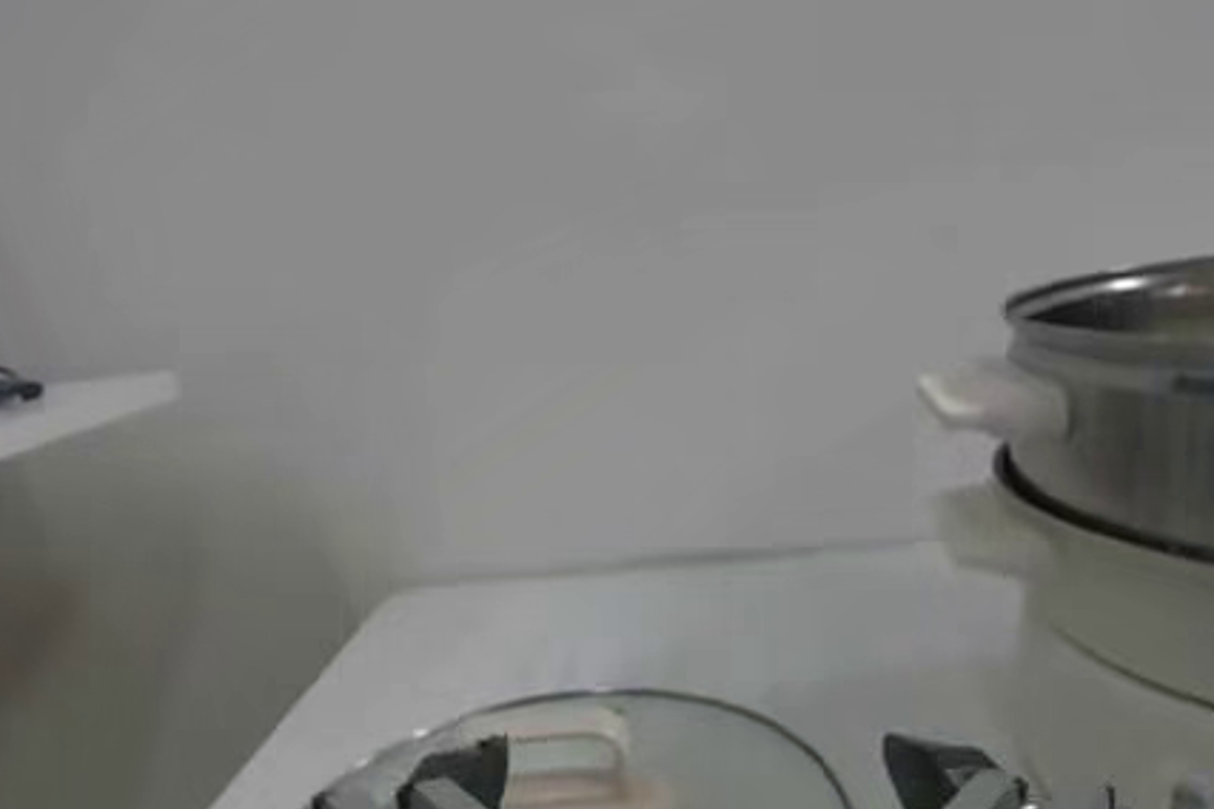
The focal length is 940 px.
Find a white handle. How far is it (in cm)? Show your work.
Position in the image: (998, 403)
Endpoints: (924, 400), (1067, 400)
Apparent size = 1067 - 924 = 143 px
Actual size ≈ 5.3 cm
Depth = focal length · actual size / apparent size = 940 · 5.3 / 143 = 34.8 cm
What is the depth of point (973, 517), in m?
0.41
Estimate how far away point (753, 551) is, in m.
0.77
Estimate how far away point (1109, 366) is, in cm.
31.9
